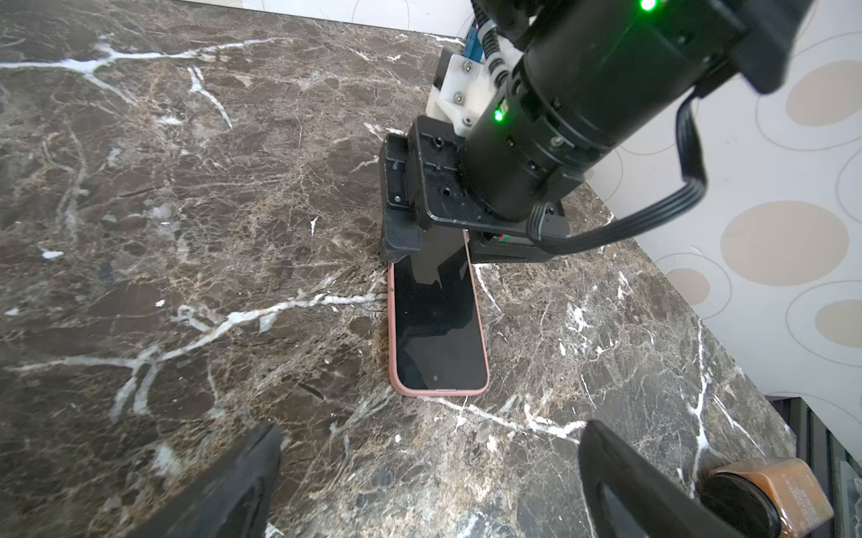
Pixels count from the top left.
Prompt: If the gripper must move away from the brown jar, should it shift left or right in this view?
Response: left

Prompt: Suppose the image is cut in two down the middle and only the left piece is saved. Is the brown jar in the saved piece?
Response: no

